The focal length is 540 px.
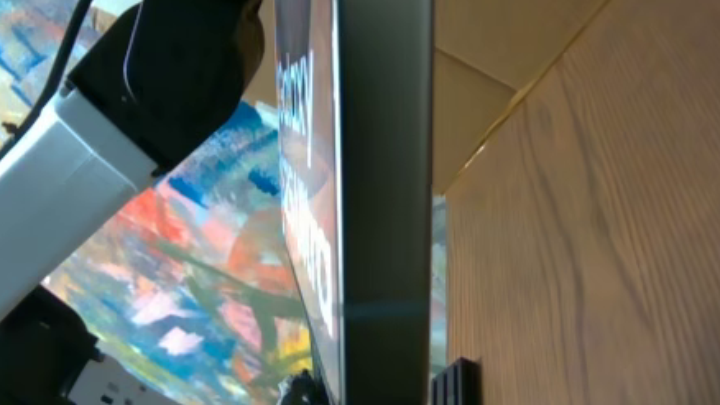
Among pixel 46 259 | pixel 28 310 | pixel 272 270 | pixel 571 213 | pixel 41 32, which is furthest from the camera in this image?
pixel 272 270

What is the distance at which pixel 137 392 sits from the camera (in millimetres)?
355

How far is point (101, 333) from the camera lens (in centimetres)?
137.2

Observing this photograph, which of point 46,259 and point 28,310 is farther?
point 28,310

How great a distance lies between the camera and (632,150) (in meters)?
0.500

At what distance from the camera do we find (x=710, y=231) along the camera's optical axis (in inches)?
15.18

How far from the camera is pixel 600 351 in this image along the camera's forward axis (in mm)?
428

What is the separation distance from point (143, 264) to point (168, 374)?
18.45 inches

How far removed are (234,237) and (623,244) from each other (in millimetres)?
765

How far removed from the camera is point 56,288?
1.262 meters

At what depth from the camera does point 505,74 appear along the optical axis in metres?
0.747

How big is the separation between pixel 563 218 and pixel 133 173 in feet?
1.444

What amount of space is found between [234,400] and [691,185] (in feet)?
4.512

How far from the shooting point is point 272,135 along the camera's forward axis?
88.1cm

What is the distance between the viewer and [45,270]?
0.880ft

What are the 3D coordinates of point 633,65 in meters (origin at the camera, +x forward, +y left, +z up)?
(0.556, -0.273, 0.137)

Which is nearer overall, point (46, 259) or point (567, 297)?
point (46, 259)

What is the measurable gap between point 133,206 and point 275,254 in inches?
11.76

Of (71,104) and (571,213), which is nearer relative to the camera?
(71,104)

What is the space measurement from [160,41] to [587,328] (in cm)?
39.7

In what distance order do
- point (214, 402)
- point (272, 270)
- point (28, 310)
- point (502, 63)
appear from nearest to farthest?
point (28, 310)
point (502, 63)
point (272, 270)
point (214, 402)

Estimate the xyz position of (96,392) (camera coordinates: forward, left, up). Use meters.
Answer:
(0.340, 0.176, -0.127)

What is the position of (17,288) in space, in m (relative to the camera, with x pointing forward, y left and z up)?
(0.271, 0.184, -0.046)
